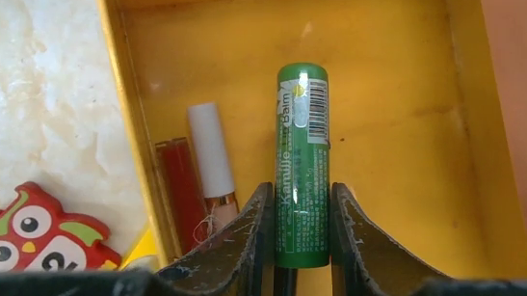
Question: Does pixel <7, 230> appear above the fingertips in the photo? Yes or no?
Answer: No.

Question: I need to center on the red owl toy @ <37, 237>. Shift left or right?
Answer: left

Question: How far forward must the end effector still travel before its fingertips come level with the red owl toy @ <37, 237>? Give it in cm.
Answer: 2.3

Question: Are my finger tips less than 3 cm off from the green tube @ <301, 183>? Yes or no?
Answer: Yes.

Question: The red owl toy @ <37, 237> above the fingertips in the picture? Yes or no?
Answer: No.

